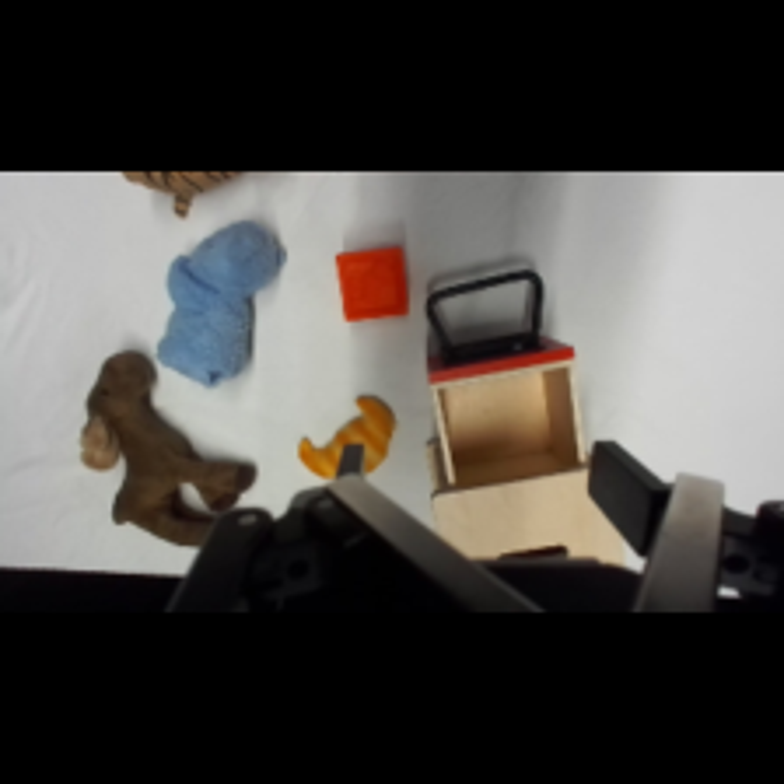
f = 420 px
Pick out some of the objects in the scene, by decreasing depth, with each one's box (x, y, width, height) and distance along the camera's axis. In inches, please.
1. brown plush dog: [80, 354, 176, 192], 17.7 in
2. orange croissant toy: [298, 396, 98, 84], 17.4 in
3. wooden box: [427, 340, 196, 224], 16.2 in
4. blue plush toy: [158, 220, 126, 168], 14.7 in
5. red square block: [336, 248, 74, 74], 14.3 in

